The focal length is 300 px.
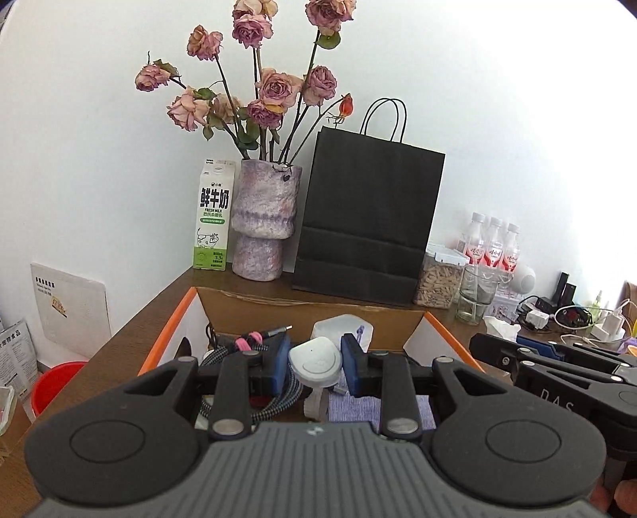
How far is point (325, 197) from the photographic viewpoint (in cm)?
56.6

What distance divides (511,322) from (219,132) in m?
0.833

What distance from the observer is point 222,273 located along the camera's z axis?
2.035ft

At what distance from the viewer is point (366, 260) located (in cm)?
59.5

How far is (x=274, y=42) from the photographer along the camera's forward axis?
55.7 centimetres

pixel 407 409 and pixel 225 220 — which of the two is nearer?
pixel 407 409

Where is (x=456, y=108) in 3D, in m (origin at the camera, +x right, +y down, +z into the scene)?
(0.343, -0.388, 0.596)

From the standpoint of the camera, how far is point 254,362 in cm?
9.8

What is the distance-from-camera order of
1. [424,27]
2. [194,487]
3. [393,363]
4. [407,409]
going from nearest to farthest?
[194,487], [407,409], [393,363], [424,27]

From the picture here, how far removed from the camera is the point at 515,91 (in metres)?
0.569

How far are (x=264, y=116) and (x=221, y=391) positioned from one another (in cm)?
46.6

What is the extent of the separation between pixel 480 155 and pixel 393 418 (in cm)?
75.8

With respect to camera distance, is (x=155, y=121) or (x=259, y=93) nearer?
(x=259, y=93)

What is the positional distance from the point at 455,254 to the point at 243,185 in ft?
1.567

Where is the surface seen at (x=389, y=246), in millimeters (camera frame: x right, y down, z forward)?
(146, -40, 586)

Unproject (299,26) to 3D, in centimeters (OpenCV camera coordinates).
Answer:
(-4.1, -57.6, 54.3)

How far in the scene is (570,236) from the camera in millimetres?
681

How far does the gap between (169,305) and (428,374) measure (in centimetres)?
45.1

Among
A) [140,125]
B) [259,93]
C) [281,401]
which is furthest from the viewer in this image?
[140,125]

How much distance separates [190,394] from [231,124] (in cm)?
59.0

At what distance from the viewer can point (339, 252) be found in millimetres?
591

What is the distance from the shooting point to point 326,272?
23.66 inches

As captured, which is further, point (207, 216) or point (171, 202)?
point (171, 202)
